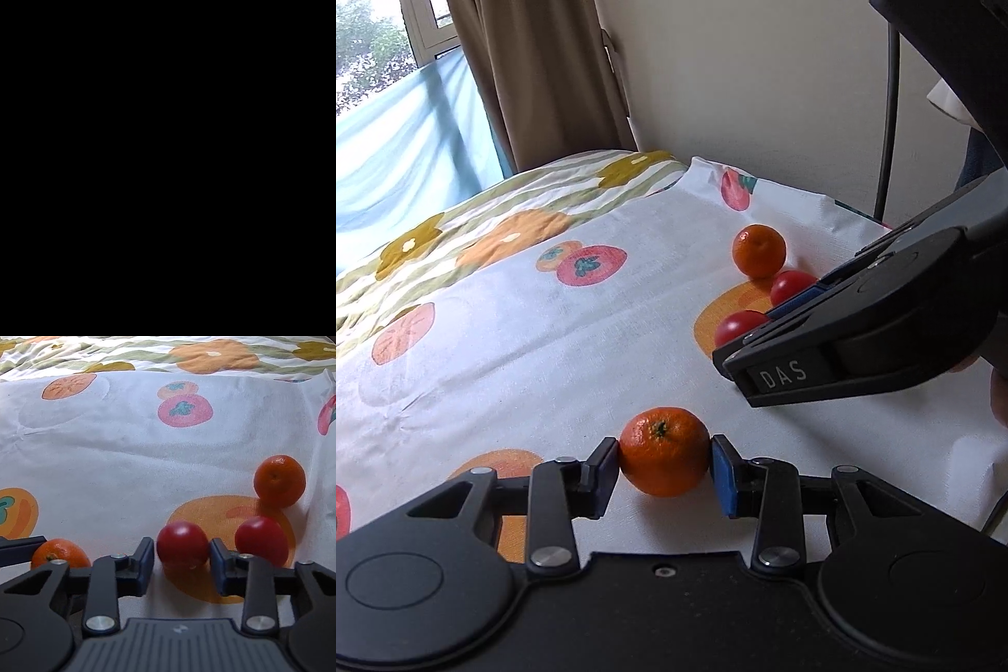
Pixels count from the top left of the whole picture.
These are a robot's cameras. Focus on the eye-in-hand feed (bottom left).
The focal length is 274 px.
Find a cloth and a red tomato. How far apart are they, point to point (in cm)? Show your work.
Cloth: at (121, 458), depth ~ 23.9 cm
Red tomato: at (183, 545), depth ~ 14.0 cm
Difference in the image plane ~ 7.5 cm
Depth difference = 23.9 - 14.0 = 9.9 cm
Total distance = sqrt(difference in the image plane**2 + depth difference**2) = sqrt(7.5**2 + 9.9**2) = 12.4 cm
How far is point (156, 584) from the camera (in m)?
0.159
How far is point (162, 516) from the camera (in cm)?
19.4
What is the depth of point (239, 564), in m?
0.106
